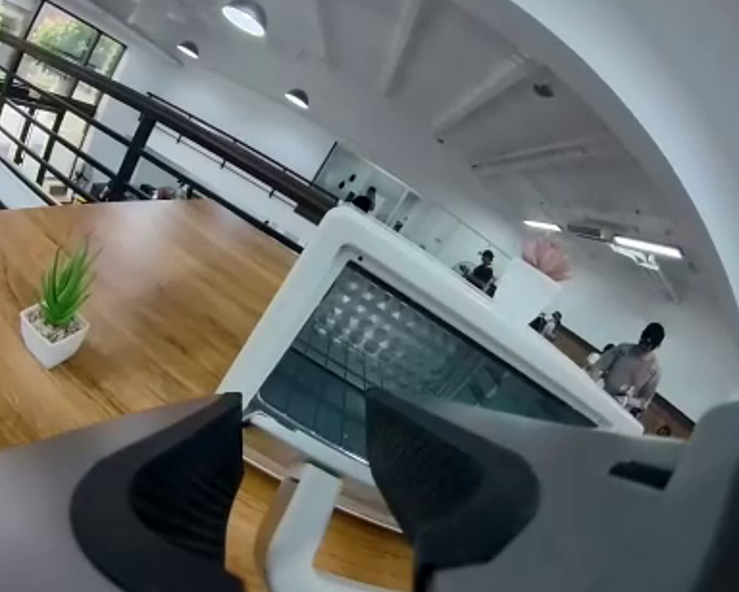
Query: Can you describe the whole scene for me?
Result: The view is tilted, with gripper jaws in front of a white appliance on a wood-grain tabletop, along with a small green plant and a pink flower-like plant. Behind it is a bright room with white walls, ceiling lights, dark railings and a window at the upper left. A few people are visible in the background on the right.
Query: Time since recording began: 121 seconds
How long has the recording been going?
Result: It has been going for 121 seconds.
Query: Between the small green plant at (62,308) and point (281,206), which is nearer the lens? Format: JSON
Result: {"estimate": "small green plant at (62,308)"}
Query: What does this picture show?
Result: A gripper is reaching toward the handle of a white, oven-like appliance with a dark glass door on a wooden table.
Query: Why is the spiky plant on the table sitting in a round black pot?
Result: The pot is actually white and square-shaped, not round and black.
